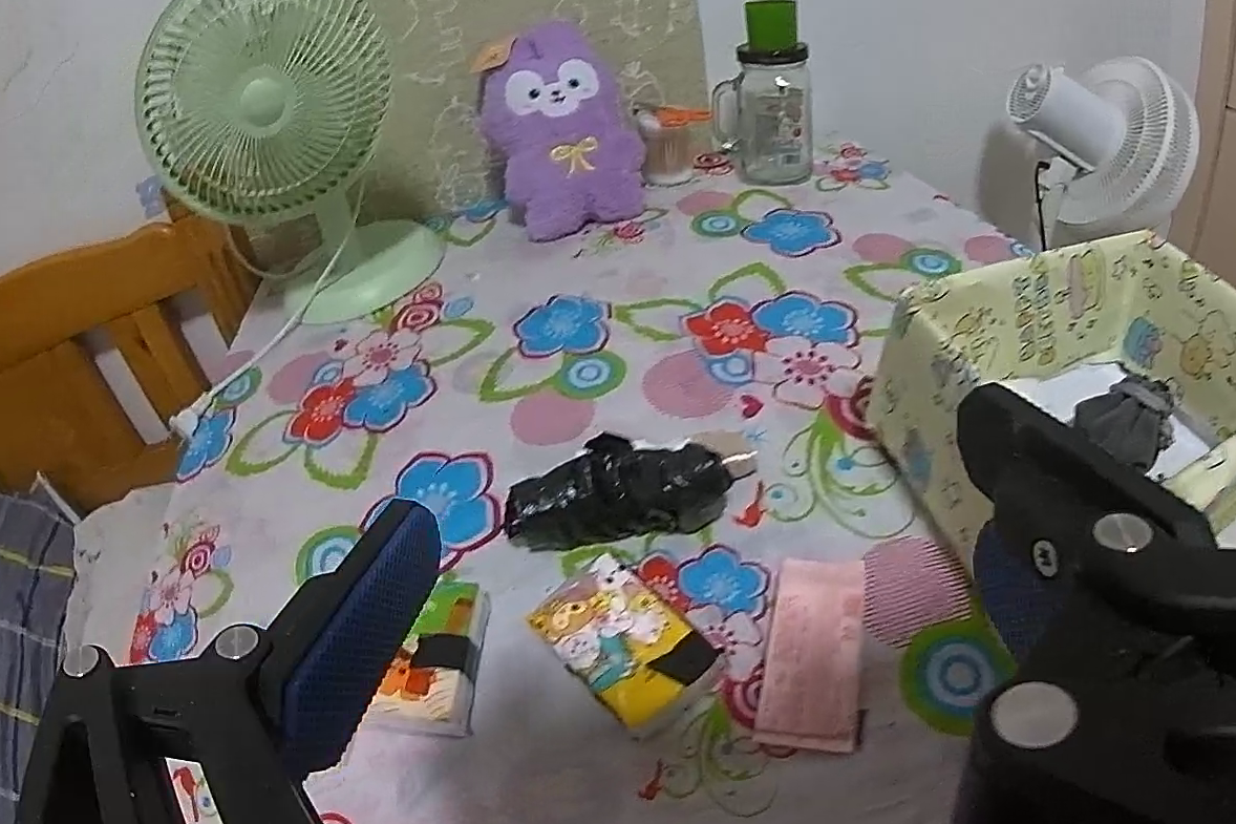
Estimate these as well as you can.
In Hebrew reading order, which of the purple plush or the green fan would be read last?
The green fan
If you rescaled a life-size picture of the yellow cartoon tissue pack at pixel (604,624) to the real size of the purple plush, would it get bigger?
Yes
If this photo were cropped to just its right half, would most of the green fan survive the crop?
No
Would moving the gripper leftward in the image take it from the purple plush toward the green lid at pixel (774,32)?
No
Suppose the green fan were placed in the green lid's spot. Would it appear smaller in the camera image than it does now?
Yes
